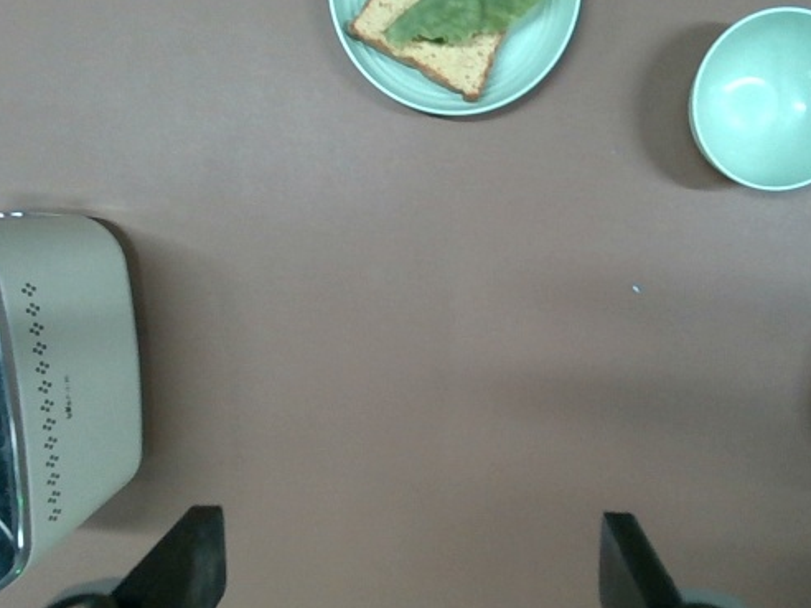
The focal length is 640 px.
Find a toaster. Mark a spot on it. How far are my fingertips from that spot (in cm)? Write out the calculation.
Where the fingertips would meet: pixel (413, 546), depth ≈ 16.4 cm
Toaster: pixel (28, 346), depth ≈ 41.1 cm
Forward = object depth − fingertip depth = 41.1 − 16.4 = 24.7 cm
Right of the fingertips ≈ -26.5 cm
Down from the fingertips ≈ -3.5 cm
Distance = √(forward² + right² + down²) = √(24.7² + (-26.5)² + (-3.5)²) = 36.4 cm
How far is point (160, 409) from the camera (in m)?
0.57
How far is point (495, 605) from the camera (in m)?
0.60
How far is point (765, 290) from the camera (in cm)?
55.7
